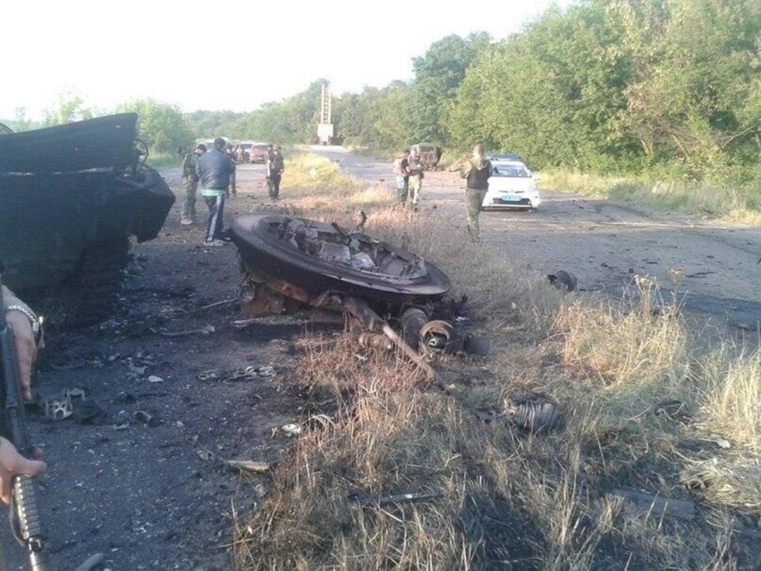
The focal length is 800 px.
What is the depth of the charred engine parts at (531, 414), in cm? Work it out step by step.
Edges: (503, 415), (560, 413)
Real span ≈ 34.2 cm
Span in pixels = sqrt((560 - 503)^2 + (415 - 413)^2) = 57 px
Depth = focal length * real span / span in pixels = 800 * 34.2 / 57 = 480.0 cm
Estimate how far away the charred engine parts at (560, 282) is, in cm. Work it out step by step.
Edges: (547, 275), (576, 285)
Real span ≈ 35.0 cm
Span in pixels = sqrt((576 - 547)^2 + (285 - 275)^2) = 31 px
Depth = focal length * real span / span in pixels = 800 * 35.0 / 31 = 903.2 cm
